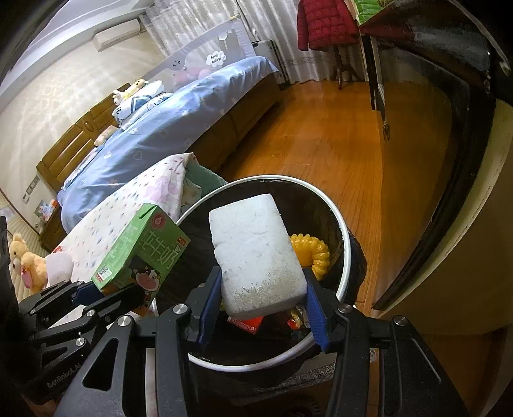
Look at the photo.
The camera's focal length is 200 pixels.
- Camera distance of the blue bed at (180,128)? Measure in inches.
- 29.9 inches
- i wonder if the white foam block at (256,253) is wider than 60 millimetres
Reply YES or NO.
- NO
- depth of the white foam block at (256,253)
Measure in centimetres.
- 11.6 centimetres
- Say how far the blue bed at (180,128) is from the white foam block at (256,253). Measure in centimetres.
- 85.2 centimetres
